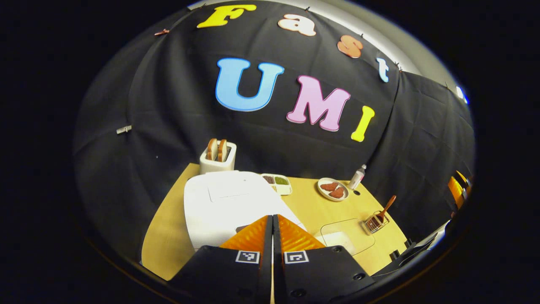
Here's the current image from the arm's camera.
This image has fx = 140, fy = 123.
Q1. Depth to the small bottle seen at <357, 176>, please. A rough figure will do.
A1. Around 29 in.

Q2. Point to a toaster, then give the depth in inches.
A2. <217, 156>, 21 in

Q3. Where in the image can you see the divided seasoning tray?
A3. <278, 183>

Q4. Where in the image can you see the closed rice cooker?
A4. No closed rice cooker in this image.

